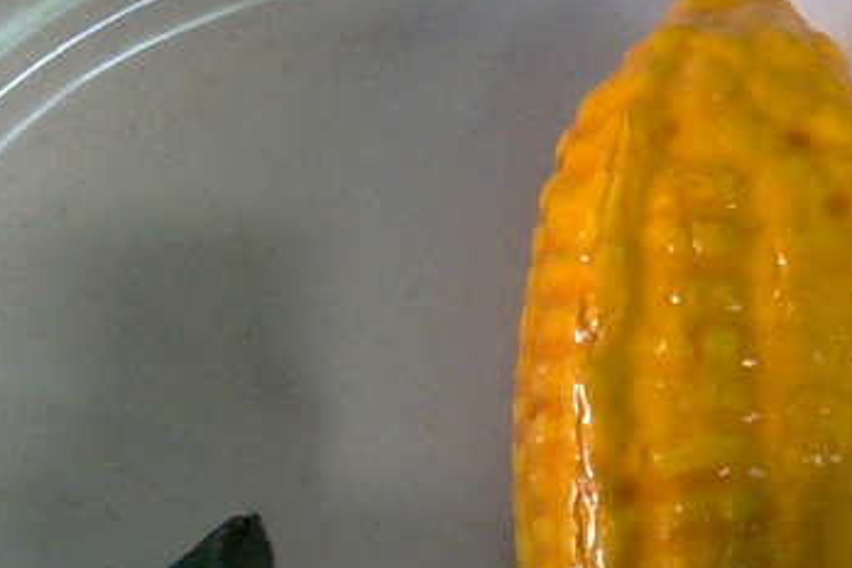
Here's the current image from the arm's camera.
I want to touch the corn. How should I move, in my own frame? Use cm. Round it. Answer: Right 1cm, up 2cm and back 1cm.
